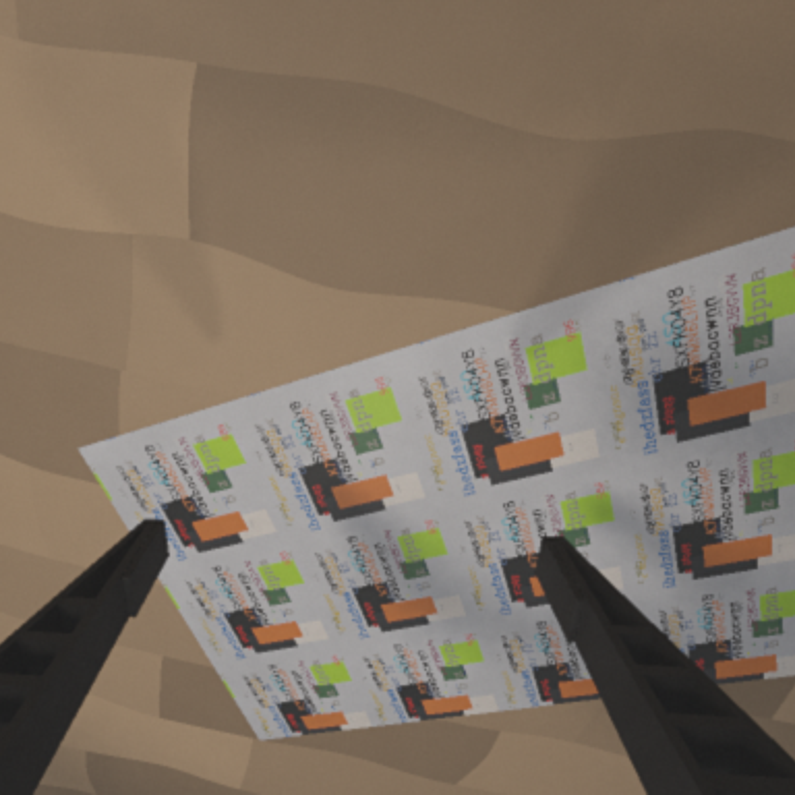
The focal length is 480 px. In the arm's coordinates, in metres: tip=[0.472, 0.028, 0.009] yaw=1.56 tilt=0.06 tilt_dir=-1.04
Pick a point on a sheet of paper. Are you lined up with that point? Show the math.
Sheet of paper: pixel (497, 444)
Spot straight below the gripper: (363, 415)
Error right in the picture ≈ 0.055 m
Error up in the picture ≈ -0.008 m
Picture right, in the arm's axes = (cos(yaw), sin(yaw)) = (cos(1.56), sin(1.56)) = (0.011, 1.000)
Picture up, in the arm's axes = (-sin(yaw), cos(yaw)) = (-1.000, 0.011)
Move = error right × picture right + error up × picture up = 0.055 × (0.011, 1.000) + (-0.008) × (-1.000, 0.011) = (0.009, 0.055) m
Target = tip + move = (0.472, 0.028) + (0.009, 0.055) = (0.481, 0.083) m
Length of the move = √(0.009² + 0.055²) = 0.056 m
Lined up (within 0.02 m)? 0.056 ≥ 0.02, so no
